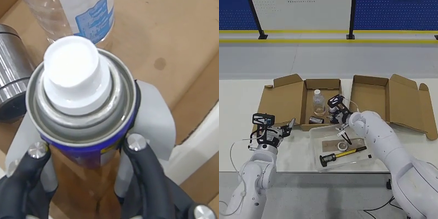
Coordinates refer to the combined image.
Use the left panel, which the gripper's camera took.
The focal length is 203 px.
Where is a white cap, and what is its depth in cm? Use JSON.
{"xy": [79, 98], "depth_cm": 6.8}
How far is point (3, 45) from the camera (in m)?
0.161
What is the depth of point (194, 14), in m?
0.196
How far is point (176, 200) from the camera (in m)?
0.075
